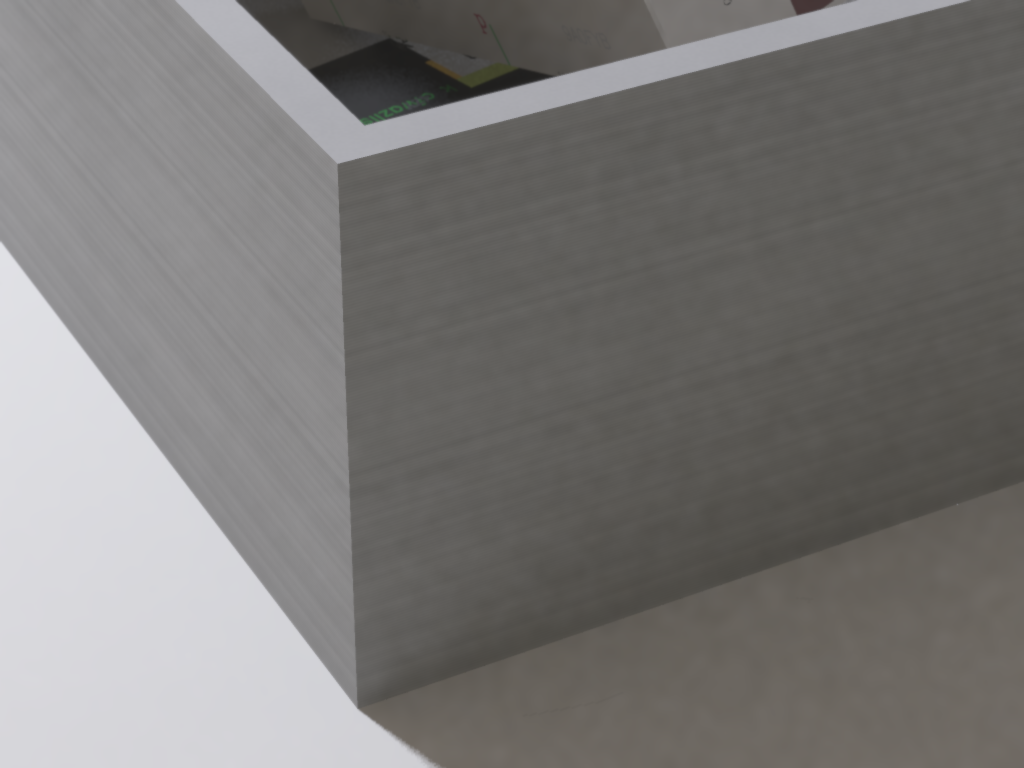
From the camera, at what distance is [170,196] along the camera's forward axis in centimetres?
57.6

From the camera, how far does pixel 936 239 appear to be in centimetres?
57.0

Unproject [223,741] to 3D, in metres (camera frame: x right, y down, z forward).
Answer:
(-0.055, 0.068, 0.550)

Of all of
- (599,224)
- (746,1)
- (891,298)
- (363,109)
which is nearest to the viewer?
(599,224)

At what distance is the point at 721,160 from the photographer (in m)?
0.53

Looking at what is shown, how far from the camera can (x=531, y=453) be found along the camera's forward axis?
546 mm

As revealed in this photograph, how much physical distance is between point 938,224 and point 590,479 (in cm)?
8.5

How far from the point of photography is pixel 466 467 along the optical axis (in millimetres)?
540

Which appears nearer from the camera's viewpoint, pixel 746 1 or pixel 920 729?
pixel 920 729

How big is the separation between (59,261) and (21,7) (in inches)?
2.40

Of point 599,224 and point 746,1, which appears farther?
point 746,1

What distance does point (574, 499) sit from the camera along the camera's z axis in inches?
21.95

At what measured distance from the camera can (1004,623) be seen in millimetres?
580

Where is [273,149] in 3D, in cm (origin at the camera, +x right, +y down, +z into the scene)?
(-4.2, -4.2, 51.6)

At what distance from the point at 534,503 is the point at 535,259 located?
5.4cm

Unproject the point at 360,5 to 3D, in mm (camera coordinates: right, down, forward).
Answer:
(-39, -99, 756)

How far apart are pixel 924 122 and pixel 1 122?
0.23 meters

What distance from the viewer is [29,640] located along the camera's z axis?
0.57m

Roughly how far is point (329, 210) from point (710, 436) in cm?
10.5

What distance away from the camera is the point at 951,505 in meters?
0.61

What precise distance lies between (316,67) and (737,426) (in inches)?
8.78

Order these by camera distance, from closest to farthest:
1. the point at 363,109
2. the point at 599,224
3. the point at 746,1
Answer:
1. the point at 599,224
2. the point at 746,1
3. the point at 363,109

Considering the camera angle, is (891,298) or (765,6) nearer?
(891,298)
